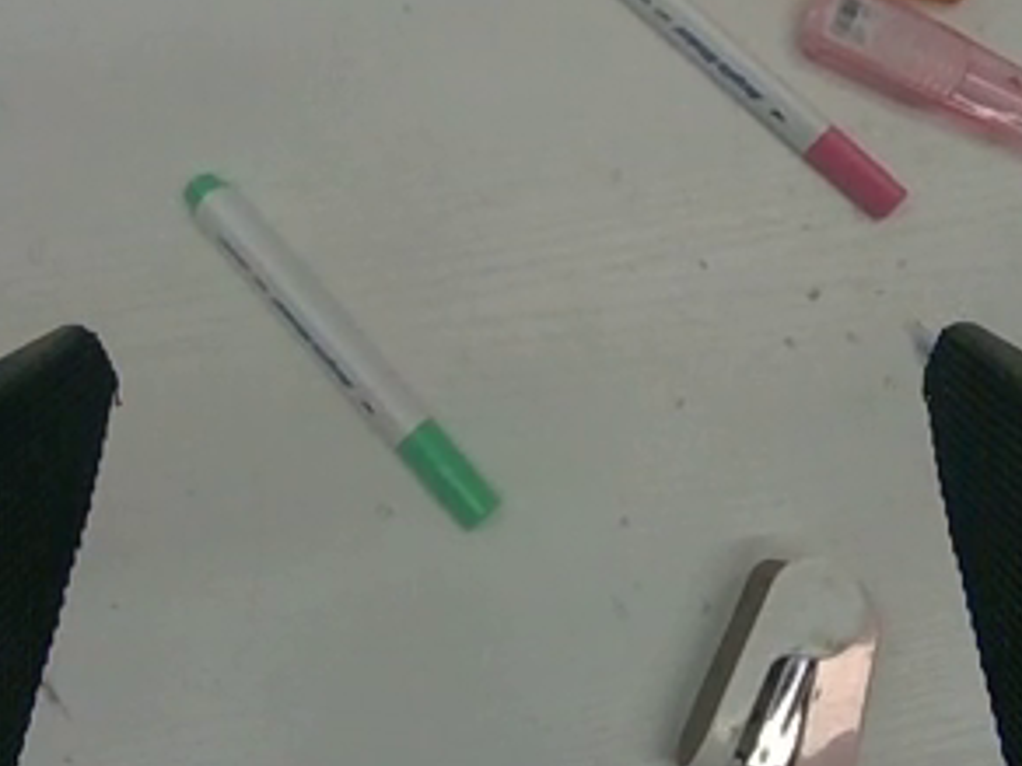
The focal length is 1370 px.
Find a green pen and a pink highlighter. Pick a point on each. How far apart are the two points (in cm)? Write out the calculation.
Green pen: at (337, 348), depth ≈ 37.1 cm
Pink highlighter: at (939, 68), depth ≈ 39.9 cm
Difference across the image ≈ 18.8 cm
Depth difference = 39.9 − 37.1 = 2.8 cm
Distance = √(difference across the image² + depth difference²) = √(18.8² + 2.8²) = 19.0 cm
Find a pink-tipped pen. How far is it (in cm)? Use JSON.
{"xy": [740, 68], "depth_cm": 39.9}
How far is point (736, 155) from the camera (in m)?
0.401
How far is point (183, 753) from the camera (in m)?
0.350
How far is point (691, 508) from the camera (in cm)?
37.6
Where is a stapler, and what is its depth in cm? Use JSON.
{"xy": [792, 687], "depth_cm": 34.6}
